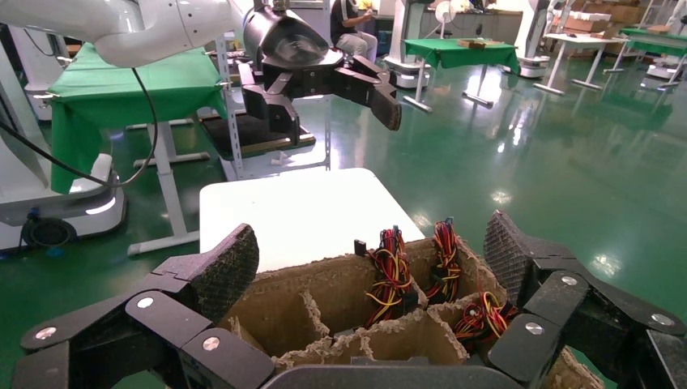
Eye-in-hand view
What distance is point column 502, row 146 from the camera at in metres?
3.08
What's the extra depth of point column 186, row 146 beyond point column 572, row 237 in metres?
0.61
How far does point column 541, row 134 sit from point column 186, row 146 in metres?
3.15
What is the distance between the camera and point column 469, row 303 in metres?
0.46
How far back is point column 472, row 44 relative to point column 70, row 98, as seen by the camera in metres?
2.50
